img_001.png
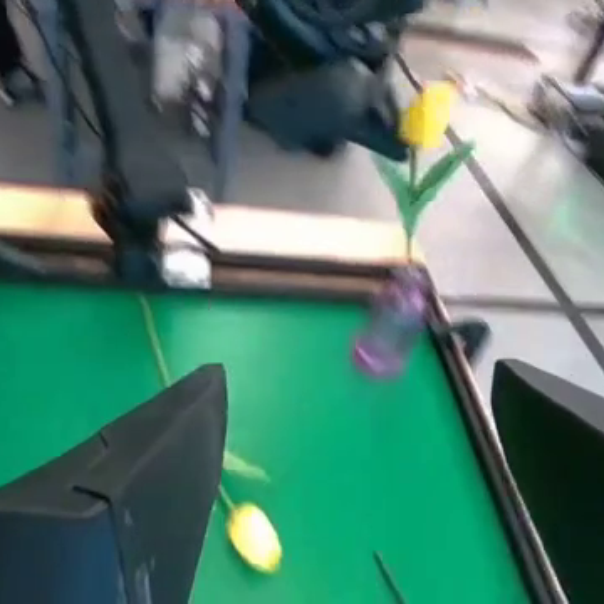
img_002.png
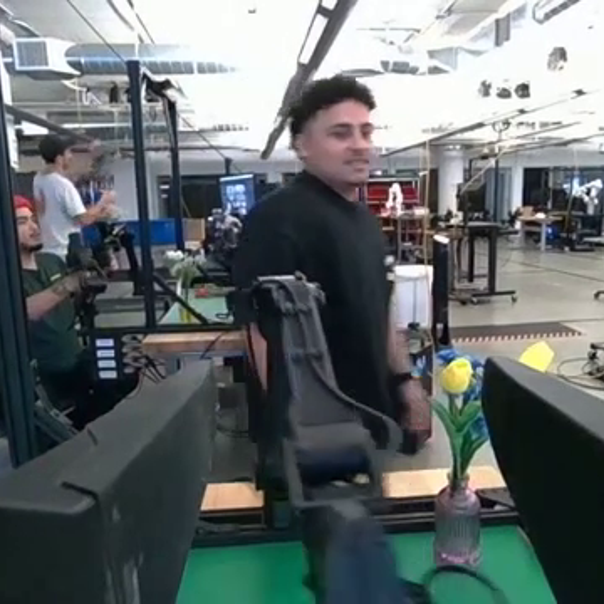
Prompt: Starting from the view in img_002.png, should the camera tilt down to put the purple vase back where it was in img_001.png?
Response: Yes.

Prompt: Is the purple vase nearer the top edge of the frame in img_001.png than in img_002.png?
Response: Yes.

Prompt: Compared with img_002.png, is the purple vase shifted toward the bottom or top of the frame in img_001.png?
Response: Top.

